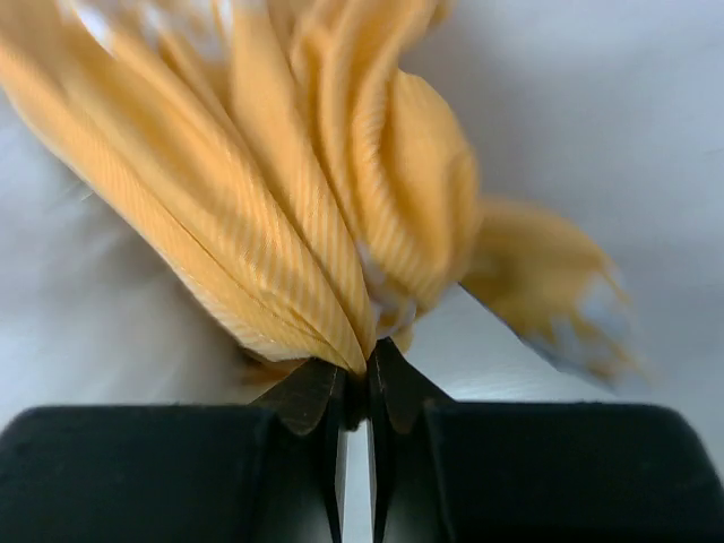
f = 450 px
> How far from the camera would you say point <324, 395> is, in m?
Maybe 0.087m.
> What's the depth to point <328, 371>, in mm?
I'd say 101mm.
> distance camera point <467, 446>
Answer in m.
0.032m, roughly.
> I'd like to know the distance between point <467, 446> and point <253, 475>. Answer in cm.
About 1.9cm, straight-line.
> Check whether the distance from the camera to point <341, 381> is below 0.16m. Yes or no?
yes
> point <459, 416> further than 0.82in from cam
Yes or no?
yes
